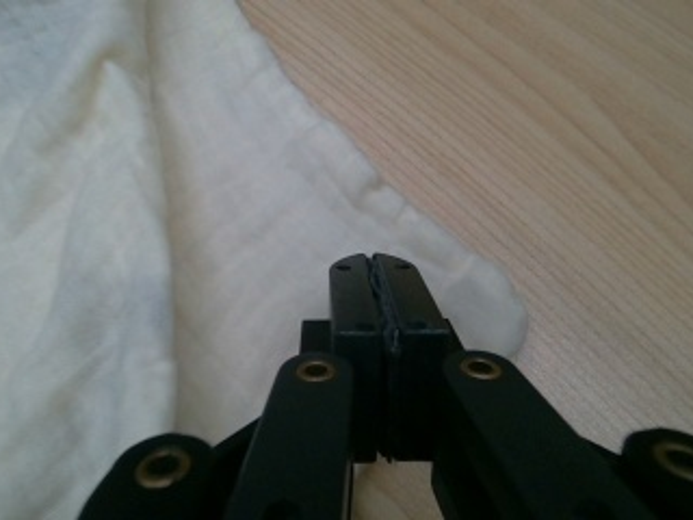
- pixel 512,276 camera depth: 5 inches.
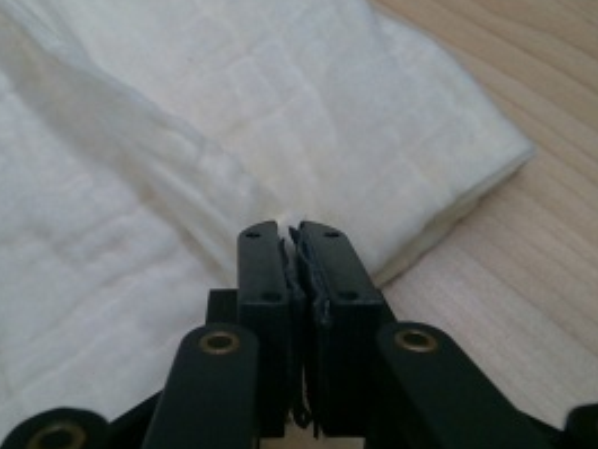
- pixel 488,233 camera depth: 5 inches.
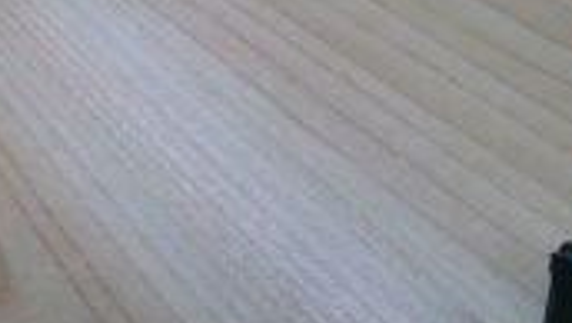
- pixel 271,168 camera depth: 5 inches.
